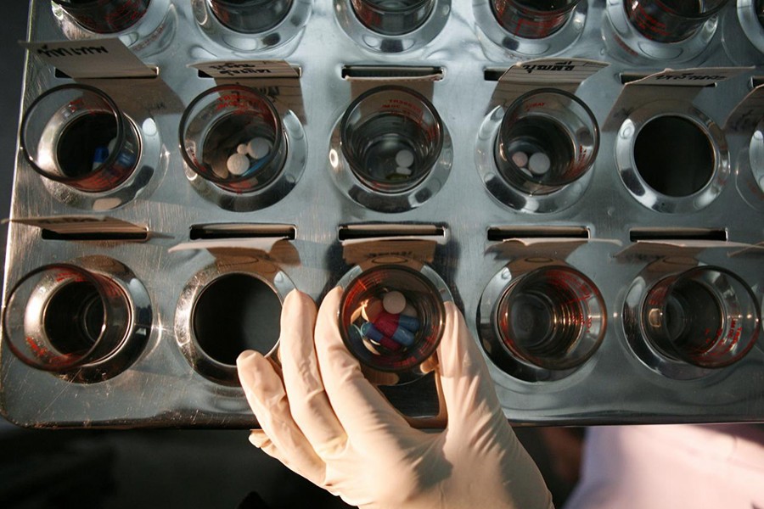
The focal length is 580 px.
How long is it, the paper label tag located at 81,224? Answer in mm. No need to be exact. I'd say 48 millimeters.
How long is it, the metal slot located at 390,231? Answer in mm. No need to be exact. I'd say 40 millimeters.
Determine the physical width of the clear glass cup located at 80,138. Answer in mm. No need to be exact. Maybe 37 millimeters.
the depth at the medicine cup located at 393,318? Answer in mm. No need to be exact. 206 millimeters from the camera.
Set the gripper width for the medicine cup located at 393,318: how wide is it? Answer in mm. No need to be exact. About 37 millimeters.
Work out how far the clear glass cup located at 80,138 is from the camera's viewpoint. Answer in mm. No need to be exact. Estimated at 221 millimeters.
